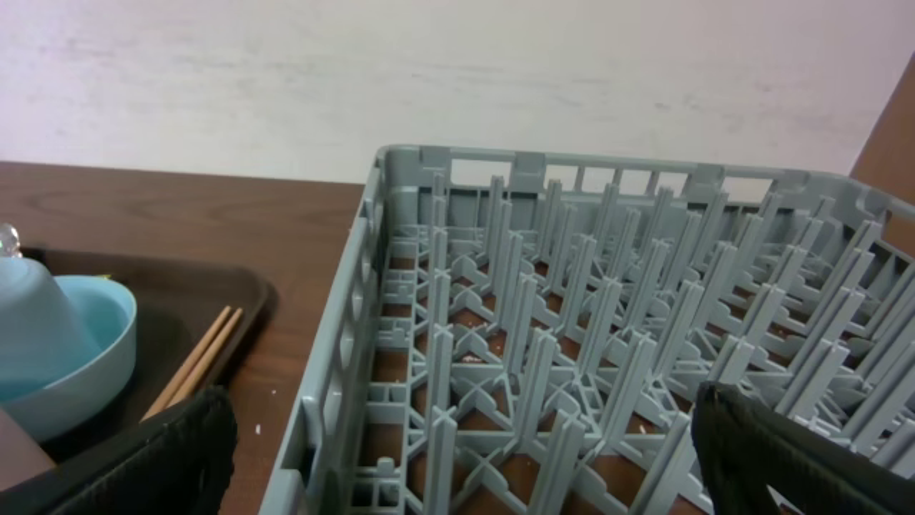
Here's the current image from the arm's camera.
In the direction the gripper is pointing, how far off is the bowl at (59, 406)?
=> about 12.2 centimetres
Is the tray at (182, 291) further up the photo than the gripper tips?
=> yes
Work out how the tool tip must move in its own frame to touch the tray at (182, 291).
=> left 22.9 centimetres, then down 11.6 centimetres, then forward 26.5 centimetres
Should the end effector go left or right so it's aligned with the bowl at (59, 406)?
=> left
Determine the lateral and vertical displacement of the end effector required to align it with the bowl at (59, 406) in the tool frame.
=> left 21.7 centimetres, then down 10.9 centimetres
